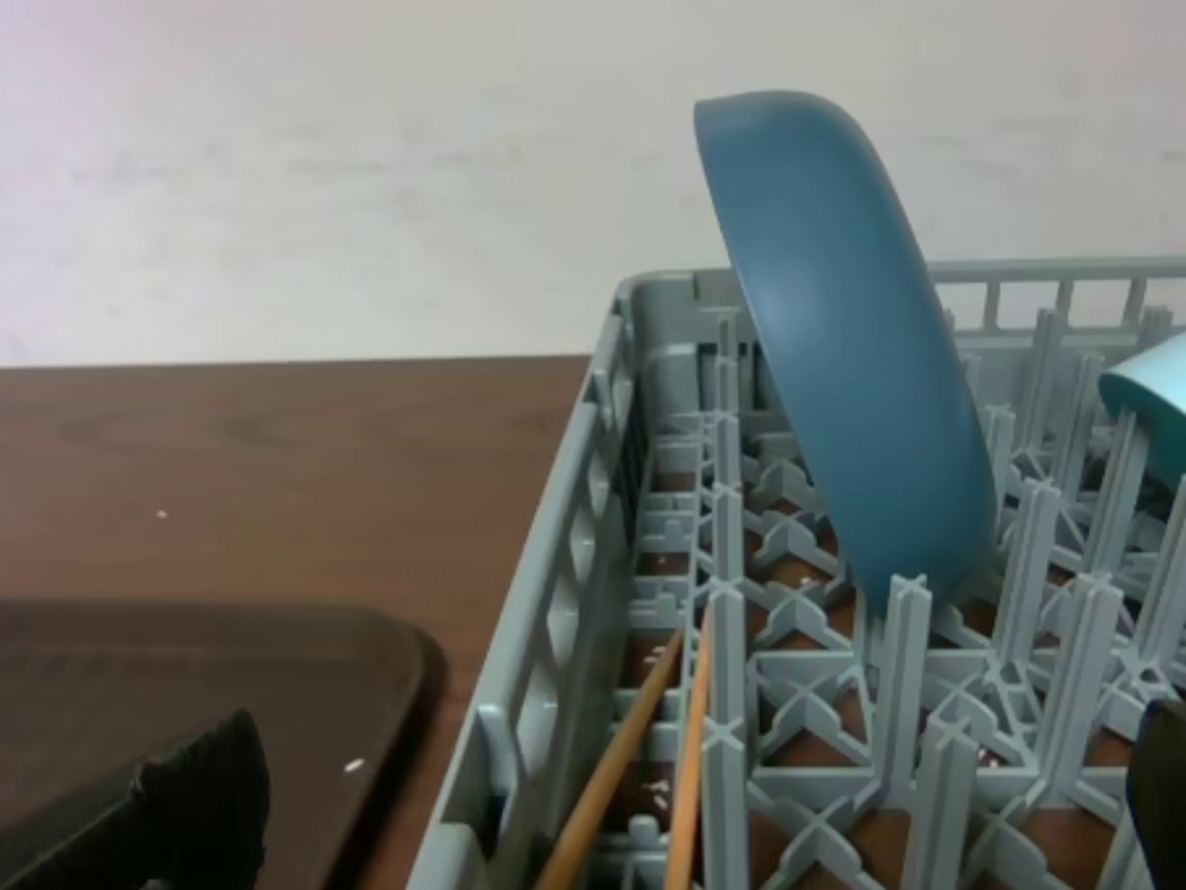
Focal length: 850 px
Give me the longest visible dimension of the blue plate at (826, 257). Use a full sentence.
The estimated length of the blue plate at (826, 257) is 16.2 cm.
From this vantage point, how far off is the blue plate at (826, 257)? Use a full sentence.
The scene depth at the blue plate at (826, 257) is 22.7 cm.
